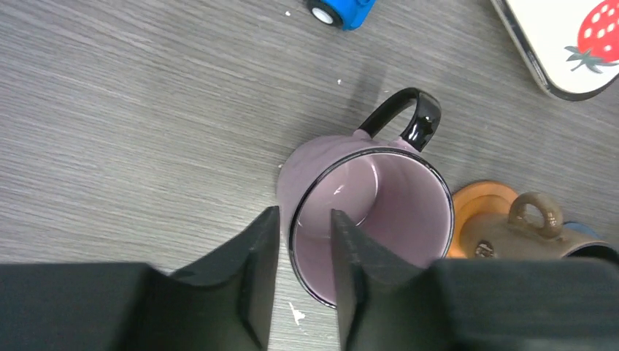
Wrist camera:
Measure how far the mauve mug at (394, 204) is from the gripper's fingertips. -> 9.1 cm
